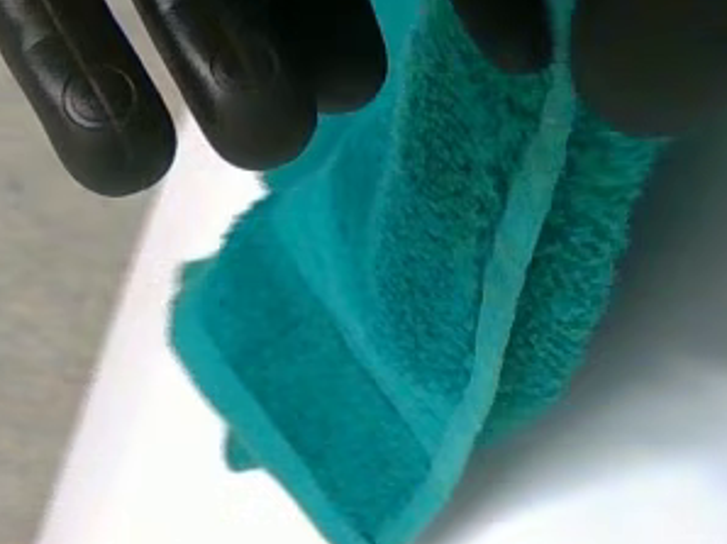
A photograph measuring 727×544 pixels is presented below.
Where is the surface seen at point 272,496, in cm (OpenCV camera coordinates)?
(-3.7, 9.0, 39.8)

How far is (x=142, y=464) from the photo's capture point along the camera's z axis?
0.57m

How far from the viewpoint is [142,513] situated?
542 mm

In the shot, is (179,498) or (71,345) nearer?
(179,498)

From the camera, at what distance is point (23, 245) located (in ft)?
2.33

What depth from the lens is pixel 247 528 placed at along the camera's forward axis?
1.355ft

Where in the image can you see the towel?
(474, 245)

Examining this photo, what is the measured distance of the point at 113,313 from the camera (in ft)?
2.45

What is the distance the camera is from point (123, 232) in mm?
738

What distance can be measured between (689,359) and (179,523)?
13.27 inches

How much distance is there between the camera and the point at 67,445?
2.479 feet

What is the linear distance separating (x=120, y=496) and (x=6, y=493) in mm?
202

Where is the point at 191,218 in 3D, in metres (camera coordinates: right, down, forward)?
(-0.113, -0.036, 0.629)

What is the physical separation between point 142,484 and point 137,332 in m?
0.14

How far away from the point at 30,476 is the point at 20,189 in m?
0.22

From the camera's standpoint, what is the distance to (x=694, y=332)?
211 millimetres
